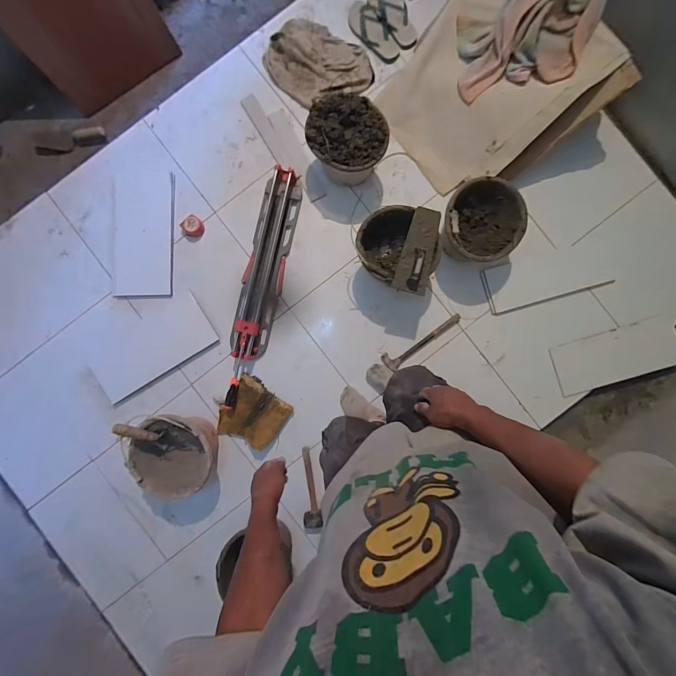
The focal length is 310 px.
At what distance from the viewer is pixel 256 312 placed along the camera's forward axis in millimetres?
1259

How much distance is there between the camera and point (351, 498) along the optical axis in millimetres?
373

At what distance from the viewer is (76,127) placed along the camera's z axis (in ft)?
4.538

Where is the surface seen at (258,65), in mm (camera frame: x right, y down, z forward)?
(-333, -1145, 1313)

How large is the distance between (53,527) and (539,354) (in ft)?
7.510

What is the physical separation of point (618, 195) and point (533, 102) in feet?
1.866

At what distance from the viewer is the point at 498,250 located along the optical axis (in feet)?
3.712

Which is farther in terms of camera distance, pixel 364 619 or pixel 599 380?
pixel 599 380

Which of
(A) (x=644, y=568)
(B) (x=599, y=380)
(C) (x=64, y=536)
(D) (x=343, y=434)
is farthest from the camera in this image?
(C) (x=64, y=536)

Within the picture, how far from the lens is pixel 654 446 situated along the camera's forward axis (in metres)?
1.253

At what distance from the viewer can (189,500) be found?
1295 millimetres

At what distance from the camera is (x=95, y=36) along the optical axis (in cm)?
140.9

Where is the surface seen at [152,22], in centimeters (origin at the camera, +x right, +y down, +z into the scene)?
(-76.6, -130.3, 129.1)

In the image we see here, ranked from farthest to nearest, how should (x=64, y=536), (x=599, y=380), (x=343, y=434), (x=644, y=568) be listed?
(x=64, y=536) → (x=599, y=380) → (x=343, y=434) → (x=644, y=568)

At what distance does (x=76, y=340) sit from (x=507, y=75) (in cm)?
215.0

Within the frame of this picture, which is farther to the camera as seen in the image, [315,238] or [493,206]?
[315,238]

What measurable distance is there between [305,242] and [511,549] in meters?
1.243

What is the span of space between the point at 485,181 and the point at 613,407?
108.0 cm

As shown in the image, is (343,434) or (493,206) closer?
(343,434)

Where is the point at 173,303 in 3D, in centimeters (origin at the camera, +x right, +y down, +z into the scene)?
(-90.8, -18.9, 171.9)

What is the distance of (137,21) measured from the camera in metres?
1.279

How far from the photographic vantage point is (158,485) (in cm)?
119.6

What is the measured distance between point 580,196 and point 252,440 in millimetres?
1704
